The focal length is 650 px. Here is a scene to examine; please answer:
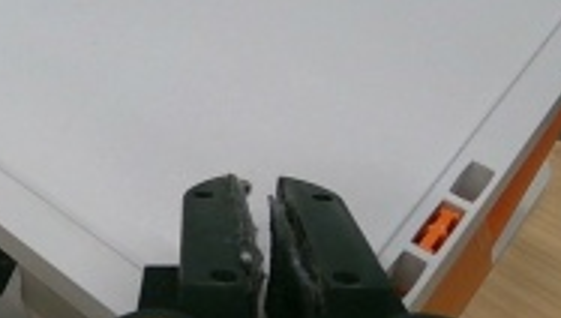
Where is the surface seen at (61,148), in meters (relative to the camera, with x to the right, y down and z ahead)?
(-0.044, -0.002, 0.127)

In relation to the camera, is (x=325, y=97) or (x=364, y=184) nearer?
(x=364, y=184)

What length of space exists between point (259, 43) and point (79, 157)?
57mm

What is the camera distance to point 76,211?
113 millimetres

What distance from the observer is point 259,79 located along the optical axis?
0.493ft

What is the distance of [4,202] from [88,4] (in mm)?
77

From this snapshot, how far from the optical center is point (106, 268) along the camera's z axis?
0.325ft

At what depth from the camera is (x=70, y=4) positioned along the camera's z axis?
0.170 m

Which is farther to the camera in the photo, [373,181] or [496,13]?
[496,13]

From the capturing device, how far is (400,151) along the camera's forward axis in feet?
0.421

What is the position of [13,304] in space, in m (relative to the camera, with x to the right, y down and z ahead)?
(-0.123, 0.067, 0.283)

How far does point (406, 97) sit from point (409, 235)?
0.149ft

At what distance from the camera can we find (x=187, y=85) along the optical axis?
5.81 inches

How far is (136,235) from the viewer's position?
0.109 metres

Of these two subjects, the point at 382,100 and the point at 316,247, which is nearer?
the point at 316,247

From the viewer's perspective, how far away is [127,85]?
0.482ft

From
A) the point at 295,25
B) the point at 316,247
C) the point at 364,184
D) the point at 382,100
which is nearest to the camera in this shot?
the point at 316,247

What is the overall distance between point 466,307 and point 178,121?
209mm

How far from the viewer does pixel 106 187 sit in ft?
0.390

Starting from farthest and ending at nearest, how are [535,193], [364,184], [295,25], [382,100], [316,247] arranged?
[535,193] → [295,25] → [382,100] → [364,184] → [316,247]

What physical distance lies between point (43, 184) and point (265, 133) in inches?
1.77

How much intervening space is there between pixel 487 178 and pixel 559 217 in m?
0.242

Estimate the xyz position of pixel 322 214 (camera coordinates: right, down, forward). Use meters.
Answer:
(0.006, 0.008, 0.093)
